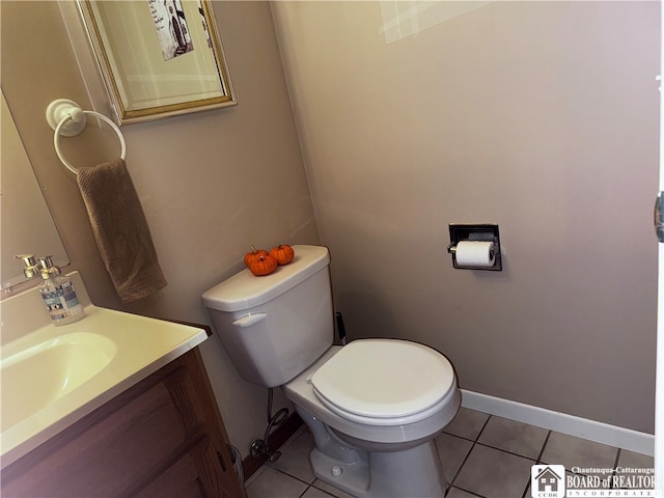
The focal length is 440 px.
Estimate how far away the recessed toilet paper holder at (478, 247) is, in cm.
147.9
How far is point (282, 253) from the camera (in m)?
1.48
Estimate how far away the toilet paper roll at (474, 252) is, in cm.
142.7
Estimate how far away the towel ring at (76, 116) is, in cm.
108.0
